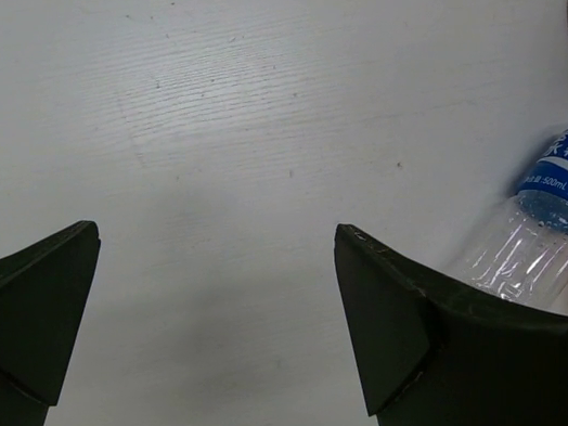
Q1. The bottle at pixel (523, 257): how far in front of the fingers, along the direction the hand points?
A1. Estimated 9.7 cm.

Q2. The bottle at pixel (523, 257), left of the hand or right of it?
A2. Right, that's it.

